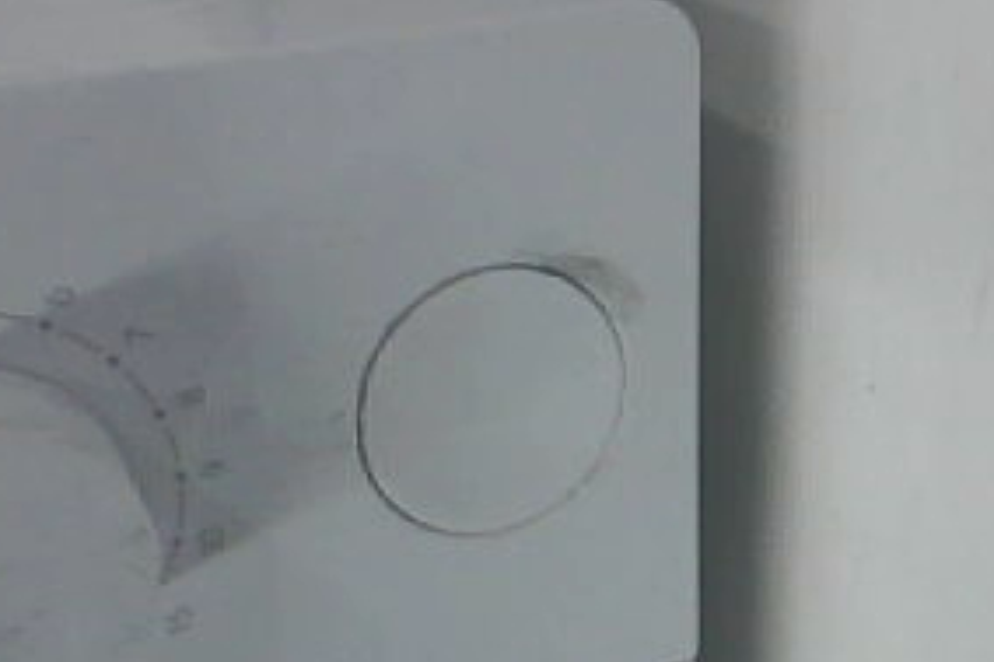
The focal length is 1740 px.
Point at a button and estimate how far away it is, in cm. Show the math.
Position in the image: (491, 401)
Edge pixels: (493, 267), (493, 534)
Size in pixels = 534 - 267 = 267 px
Real size: about 3.4 cm
Distance from the camera = focal length * real size / size in pixels = 1740 * 3.4 / 267 = 22.2 cm
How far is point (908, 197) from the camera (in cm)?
20.3
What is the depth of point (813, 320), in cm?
22.7
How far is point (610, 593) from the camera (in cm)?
23.0
